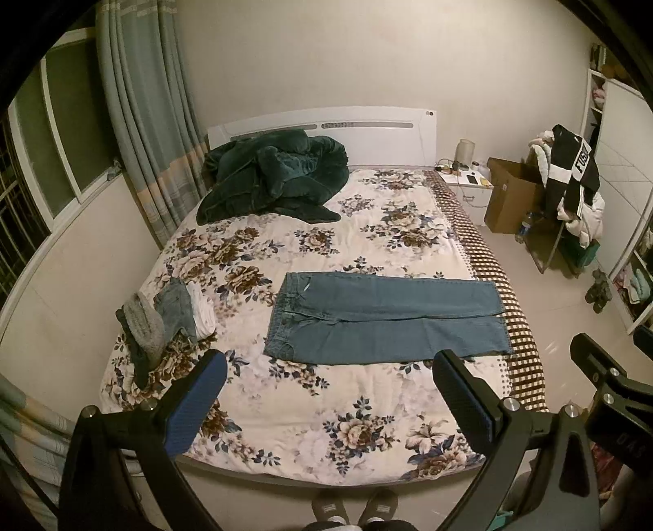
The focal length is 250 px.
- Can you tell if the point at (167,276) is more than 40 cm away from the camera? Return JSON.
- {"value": true}
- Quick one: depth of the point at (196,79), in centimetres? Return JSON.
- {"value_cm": 128.2}
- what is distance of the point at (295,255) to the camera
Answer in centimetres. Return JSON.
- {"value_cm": 107.9}
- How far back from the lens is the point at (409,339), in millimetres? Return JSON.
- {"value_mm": 751}
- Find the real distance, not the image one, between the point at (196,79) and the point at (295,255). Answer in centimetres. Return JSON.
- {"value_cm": 170.5}
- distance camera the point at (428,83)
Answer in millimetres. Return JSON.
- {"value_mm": 1317}
